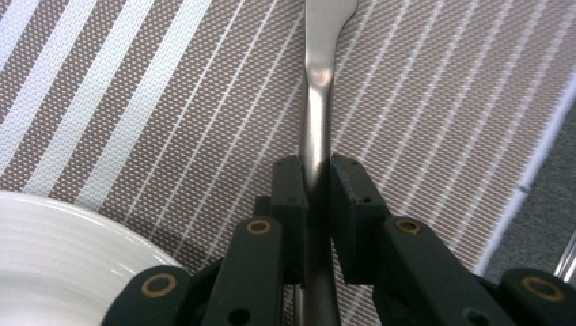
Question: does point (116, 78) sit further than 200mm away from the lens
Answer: no

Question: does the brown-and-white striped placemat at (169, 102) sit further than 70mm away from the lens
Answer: yes

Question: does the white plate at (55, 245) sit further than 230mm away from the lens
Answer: no

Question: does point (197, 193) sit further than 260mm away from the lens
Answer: no

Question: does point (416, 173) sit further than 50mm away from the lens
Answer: yes

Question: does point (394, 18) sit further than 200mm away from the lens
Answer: no

